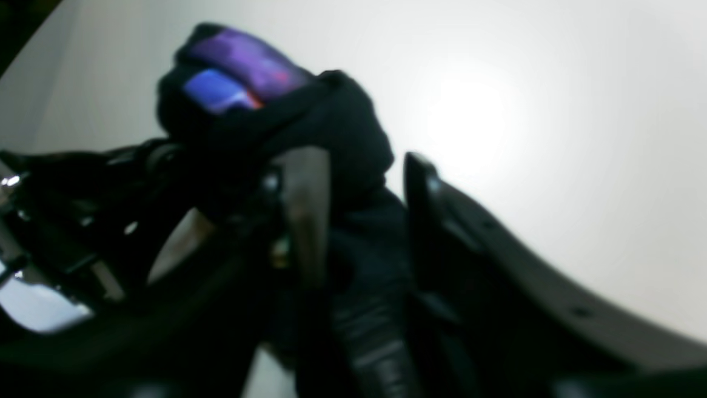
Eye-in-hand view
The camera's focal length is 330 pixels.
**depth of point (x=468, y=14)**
I'd say 23.9 cm.

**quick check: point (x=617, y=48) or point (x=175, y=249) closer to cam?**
Point (x=617, y=48) is the nearer one.

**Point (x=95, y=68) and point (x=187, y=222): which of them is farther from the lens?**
The more distant is point (x=95, y=68).

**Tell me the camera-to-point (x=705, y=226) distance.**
Close to 17.3 cm.

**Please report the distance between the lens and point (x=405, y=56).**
I'd say 24.4 cm.

